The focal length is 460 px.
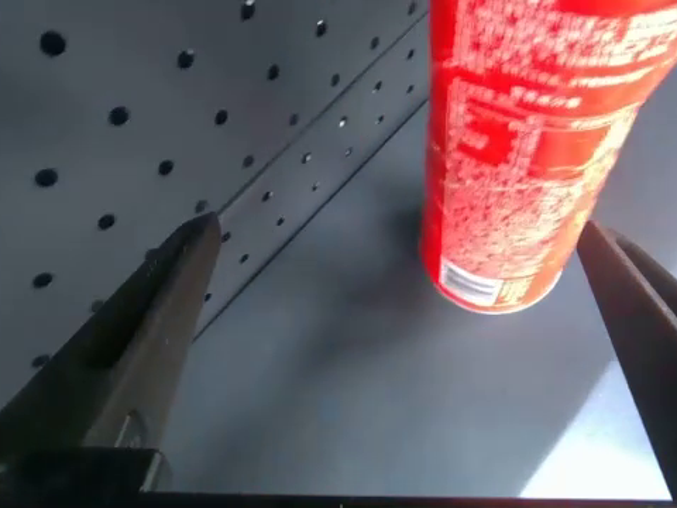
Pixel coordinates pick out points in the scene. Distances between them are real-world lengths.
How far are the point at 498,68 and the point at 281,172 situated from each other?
127 millimetres

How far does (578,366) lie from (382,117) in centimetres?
14.9

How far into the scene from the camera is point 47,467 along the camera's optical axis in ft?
0.205

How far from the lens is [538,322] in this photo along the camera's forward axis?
203 mm

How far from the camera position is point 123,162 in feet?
0.459

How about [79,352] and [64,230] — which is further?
[64,230]

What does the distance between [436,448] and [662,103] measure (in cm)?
21.6

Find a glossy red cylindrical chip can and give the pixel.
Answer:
(531, 141)

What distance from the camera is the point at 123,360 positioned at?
8.1cm

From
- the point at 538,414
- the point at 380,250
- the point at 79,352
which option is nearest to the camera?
the point at 79,352

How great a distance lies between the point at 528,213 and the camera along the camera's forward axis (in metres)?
0.119

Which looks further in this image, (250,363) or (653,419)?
(250,363)

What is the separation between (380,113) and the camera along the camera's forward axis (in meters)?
0.233

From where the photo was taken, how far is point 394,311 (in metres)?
0.216

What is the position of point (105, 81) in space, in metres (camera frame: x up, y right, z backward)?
(0.044, -0.059, -0.121)

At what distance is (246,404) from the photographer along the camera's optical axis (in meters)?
0.209

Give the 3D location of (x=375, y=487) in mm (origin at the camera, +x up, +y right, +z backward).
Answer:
(-96, 16, -188)

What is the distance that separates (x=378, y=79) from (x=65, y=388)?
0.597 ft
